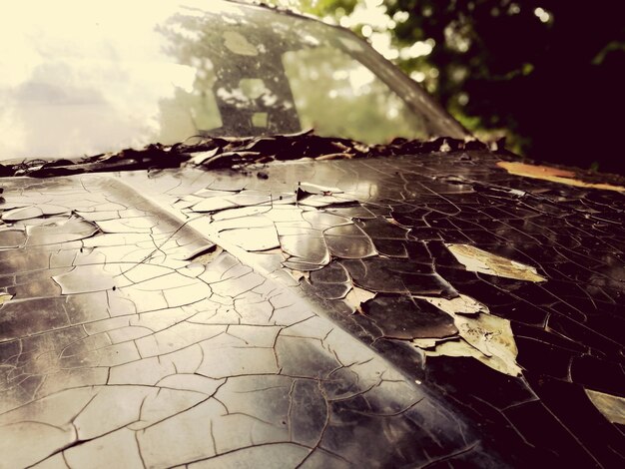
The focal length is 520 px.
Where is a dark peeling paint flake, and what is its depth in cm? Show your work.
Position in the image: (408, 317)
Edge pixels: (362, 307), (457, 329)
Span in pixels = √((457 − 362)² + (329 − 307)²) = 98 px
Physical span ≈ 5.0 cm
Distance = focal length × physical span / span in pixels = 520 × 5.0 / 98 = 26.5 cm
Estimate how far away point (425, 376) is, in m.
0.23
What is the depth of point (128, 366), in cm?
22.5
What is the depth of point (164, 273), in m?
0.29
